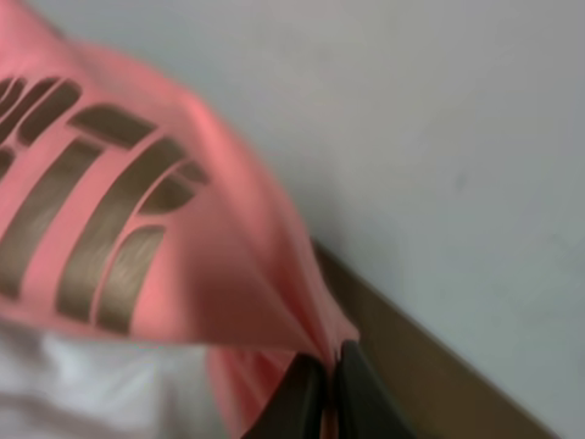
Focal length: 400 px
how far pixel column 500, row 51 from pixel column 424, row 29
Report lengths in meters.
It's about 0.044 meters.
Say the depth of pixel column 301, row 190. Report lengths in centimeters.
Roughly 34.4 centimeters from the viewpoint.
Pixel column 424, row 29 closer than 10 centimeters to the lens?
no
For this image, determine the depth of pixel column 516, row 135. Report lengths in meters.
Pixel column 516, row 135 sits about 0.224 meters away.
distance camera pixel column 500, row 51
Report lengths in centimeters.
I'd say 20.7 centimeters.
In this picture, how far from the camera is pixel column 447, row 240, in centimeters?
28.8 centimeters or so.
